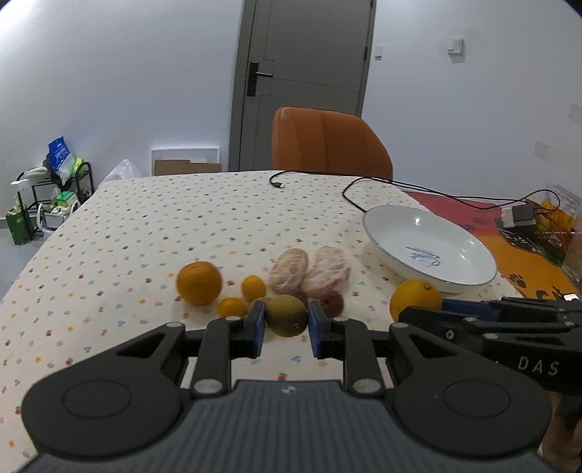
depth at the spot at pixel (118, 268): 265 millimetres.
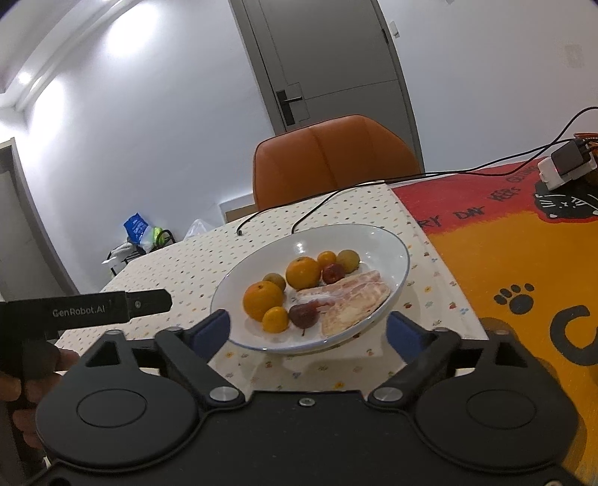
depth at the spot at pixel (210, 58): 1433 millimetres.
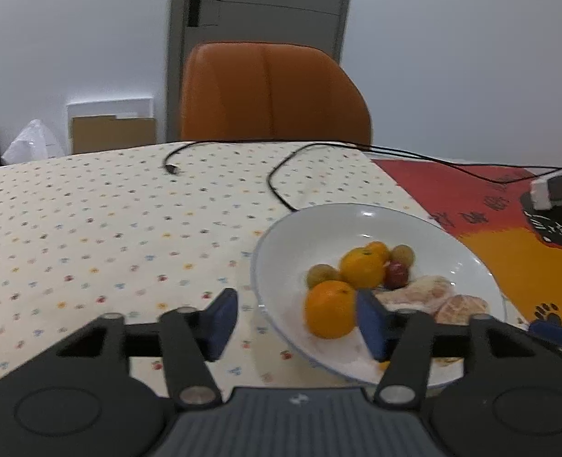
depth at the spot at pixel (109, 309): 241 millimetres.
